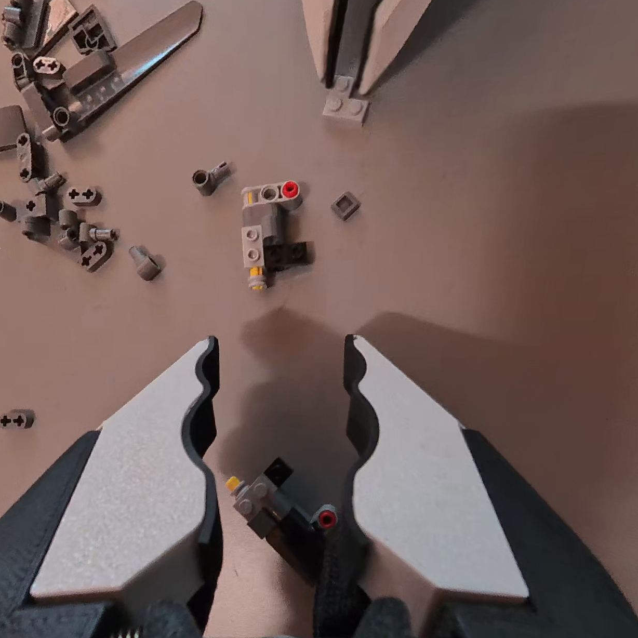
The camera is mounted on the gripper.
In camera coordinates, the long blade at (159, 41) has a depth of 20.1 centimetres.
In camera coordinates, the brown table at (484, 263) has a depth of 16.1 centimetres.
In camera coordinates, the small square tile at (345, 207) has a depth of 17.3 centimetres.
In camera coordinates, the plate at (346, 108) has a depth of 18.1 centimetres.
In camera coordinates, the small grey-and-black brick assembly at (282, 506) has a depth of 13.6 centimetres.
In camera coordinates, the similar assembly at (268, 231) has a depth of 16.4 centimetres.
